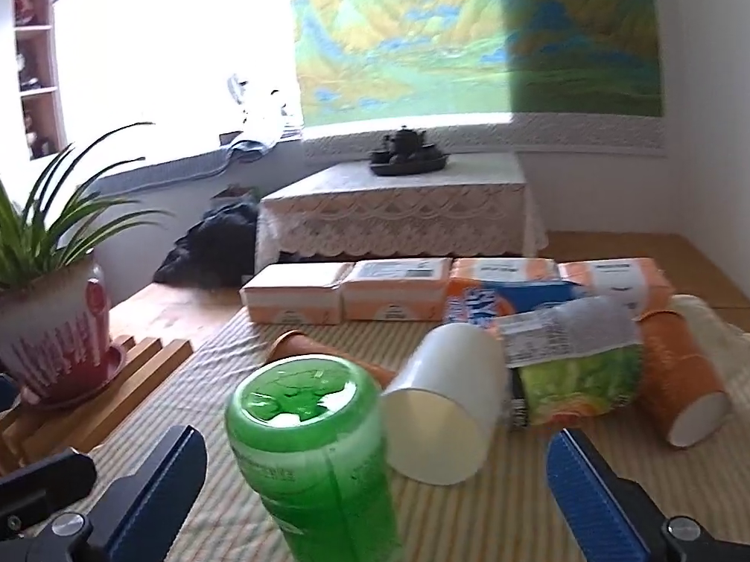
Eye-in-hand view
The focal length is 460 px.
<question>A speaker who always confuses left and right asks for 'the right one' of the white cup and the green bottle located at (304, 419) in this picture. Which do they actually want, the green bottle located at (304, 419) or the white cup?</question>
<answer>the green bottle</answer>
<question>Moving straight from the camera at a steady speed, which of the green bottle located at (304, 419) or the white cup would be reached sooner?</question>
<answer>the green bottle</answer>
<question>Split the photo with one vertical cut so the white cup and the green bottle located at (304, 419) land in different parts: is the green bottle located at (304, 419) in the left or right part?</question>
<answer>left</answer>
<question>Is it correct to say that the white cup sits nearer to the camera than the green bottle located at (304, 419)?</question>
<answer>no</answer>
